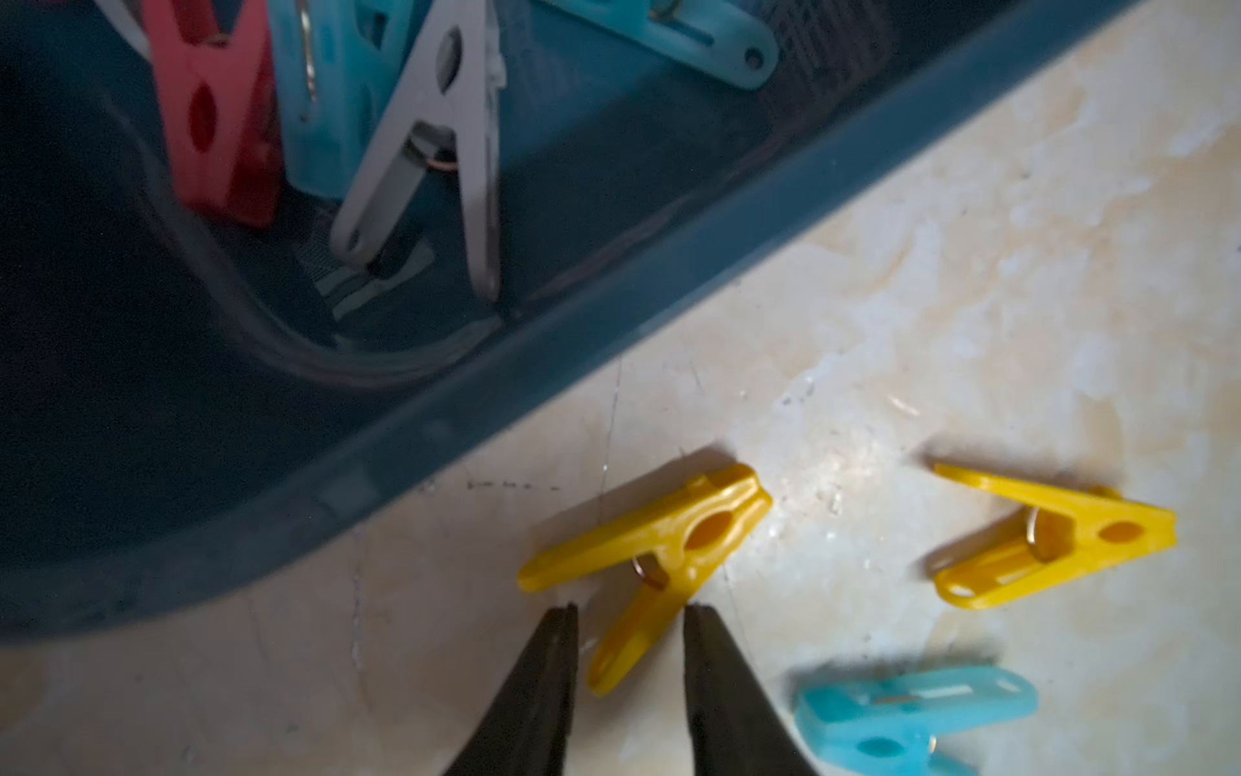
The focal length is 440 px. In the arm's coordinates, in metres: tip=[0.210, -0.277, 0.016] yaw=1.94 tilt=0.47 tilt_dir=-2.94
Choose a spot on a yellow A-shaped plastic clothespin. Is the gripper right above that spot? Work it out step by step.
Yellow A-shaped plastic clothespin: pixel (664, 538)
Spot straight below the gripper: (627, 629)
Offset right in the picture ≈ 0.009 m
Offset up in the picture ≈ 0.019 m
Picture right, in the arm's axes = (cos(yaw), sin(yaw)) = (cos(1.94), sin(1.94)) = (-0.361, 0.933)
Picture up, in the arm's axes = (-sin(yaw), cos(yaw)) = (-0.933, -0.361)
Move = offset right × picture right + offset up × picture up = 0.009 × (-0.361, 0.933) + 0.019 × (-0.933, -0.361) = (-0.021, 0.002) m
New position = tip + move = (0.210, -0.277) + (-0.021, 0.002) = (0.189, -0.275) m
Distance to move = √((-0.021)² + 0.002²) = 0.021 m
Lined up (within 0.02 m)? 0.021 ≥ 0.02, so no
